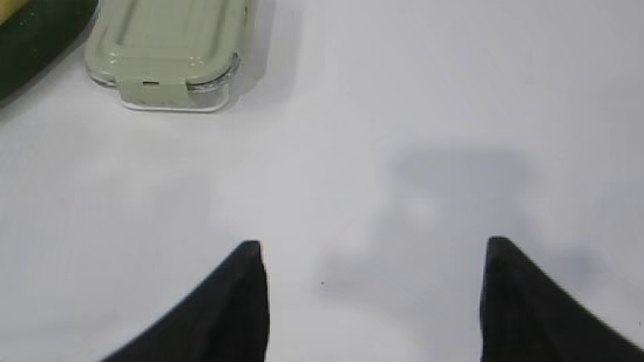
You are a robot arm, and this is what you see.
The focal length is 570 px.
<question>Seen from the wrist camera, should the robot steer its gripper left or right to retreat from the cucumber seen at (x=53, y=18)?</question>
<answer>right</answer>
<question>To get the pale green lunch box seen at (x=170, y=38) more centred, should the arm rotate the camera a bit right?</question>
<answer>no</answer>
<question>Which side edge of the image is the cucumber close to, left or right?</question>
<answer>left</answer>
